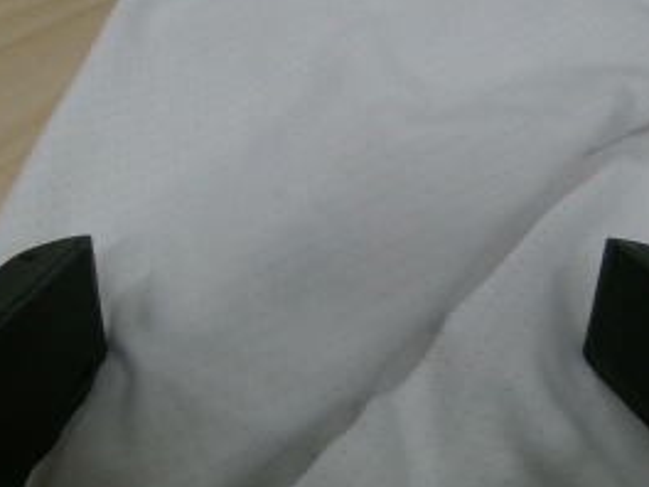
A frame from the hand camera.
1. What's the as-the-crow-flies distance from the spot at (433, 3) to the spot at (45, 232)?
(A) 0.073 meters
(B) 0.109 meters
(B) 0.109 meters
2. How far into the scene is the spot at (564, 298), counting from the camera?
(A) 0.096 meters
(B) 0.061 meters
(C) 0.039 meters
(A) 0.096 meters
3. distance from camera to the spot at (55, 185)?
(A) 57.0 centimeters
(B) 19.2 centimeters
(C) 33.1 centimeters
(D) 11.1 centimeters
(D) 11.1 centimeters
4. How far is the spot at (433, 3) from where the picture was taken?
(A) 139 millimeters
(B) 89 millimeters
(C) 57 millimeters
(A) 139 millimeters
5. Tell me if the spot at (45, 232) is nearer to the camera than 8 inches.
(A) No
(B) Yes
(B) Yes
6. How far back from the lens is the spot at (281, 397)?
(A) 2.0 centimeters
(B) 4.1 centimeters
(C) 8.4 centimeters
(C) 8.4 centimeters
